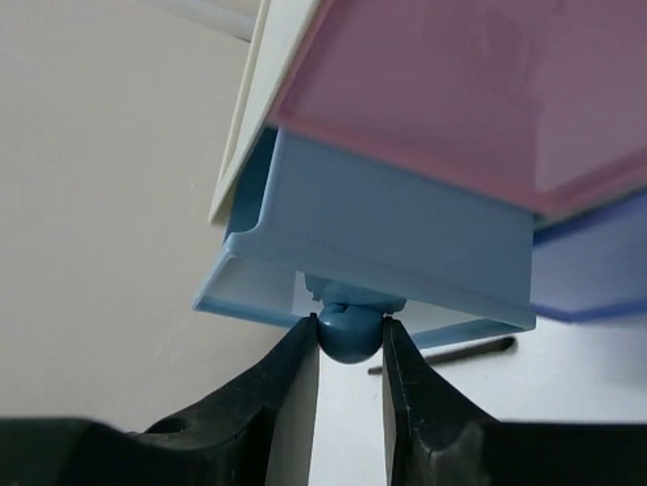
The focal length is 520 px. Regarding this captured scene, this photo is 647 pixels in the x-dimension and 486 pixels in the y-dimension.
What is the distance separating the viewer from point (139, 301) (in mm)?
697

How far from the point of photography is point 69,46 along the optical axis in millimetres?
698

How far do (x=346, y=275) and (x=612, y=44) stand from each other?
0.203ft

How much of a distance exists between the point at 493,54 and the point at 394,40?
0.02 metres

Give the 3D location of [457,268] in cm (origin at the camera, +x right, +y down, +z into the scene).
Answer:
(3.1, 0.6, 11.6)

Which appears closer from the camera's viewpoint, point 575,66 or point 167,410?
point 575,66

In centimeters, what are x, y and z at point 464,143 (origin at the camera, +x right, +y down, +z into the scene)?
(2.9, -2.0, 10.4)

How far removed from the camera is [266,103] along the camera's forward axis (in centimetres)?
10.2

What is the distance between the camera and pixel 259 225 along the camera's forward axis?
104 millimetres

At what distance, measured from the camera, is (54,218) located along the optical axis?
2.228ft

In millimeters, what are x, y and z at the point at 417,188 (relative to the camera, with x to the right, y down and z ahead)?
(22, -12, 117)

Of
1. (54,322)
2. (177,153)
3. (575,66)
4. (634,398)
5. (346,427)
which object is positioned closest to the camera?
(575,66)

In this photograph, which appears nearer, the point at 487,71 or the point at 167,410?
the point at 487,71

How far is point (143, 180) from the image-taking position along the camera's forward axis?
0.71 m

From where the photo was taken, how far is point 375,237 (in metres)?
0.11

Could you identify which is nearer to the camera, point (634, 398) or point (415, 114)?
point (415, 114)

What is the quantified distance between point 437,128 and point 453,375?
231 mm

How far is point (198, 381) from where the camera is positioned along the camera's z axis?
70.8 cm

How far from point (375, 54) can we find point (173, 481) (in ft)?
0.22

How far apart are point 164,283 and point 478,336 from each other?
61.9 cm

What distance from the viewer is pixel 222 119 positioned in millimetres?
741

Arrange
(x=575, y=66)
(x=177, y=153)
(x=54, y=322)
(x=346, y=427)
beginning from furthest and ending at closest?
(x=177, y=153)
(x=54, y=322)
(x=346, y=427)
(x=575, y=66)

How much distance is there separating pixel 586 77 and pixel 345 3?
39mm
